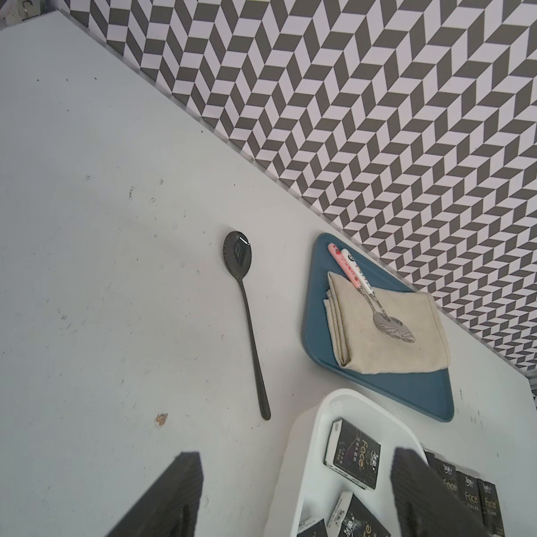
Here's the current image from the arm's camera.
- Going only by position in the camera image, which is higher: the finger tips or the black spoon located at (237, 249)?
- the black spoon located at (237, 249)
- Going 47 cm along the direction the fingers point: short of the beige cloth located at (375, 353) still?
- no
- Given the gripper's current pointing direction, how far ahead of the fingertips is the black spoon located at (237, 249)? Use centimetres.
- 29.7 cm
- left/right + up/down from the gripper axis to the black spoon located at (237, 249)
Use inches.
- left 1.9 in / down 2.0 in
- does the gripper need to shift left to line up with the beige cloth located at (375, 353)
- no
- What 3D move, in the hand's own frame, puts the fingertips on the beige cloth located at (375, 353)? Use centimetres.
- right 14.2 cm / down 19.5 cm / forward 28.3 cm
